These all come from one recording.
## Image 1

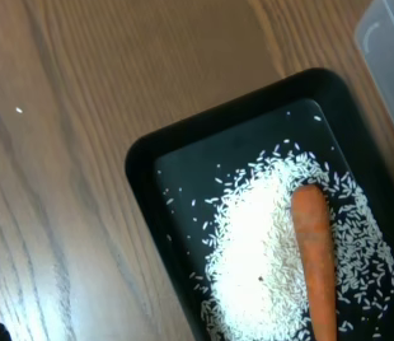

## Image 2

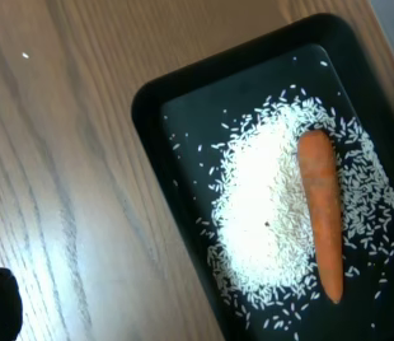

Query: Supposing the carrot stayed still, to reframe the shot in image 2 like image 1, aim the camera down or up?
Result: up
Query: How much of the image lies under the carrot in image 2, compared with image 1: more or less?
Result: more
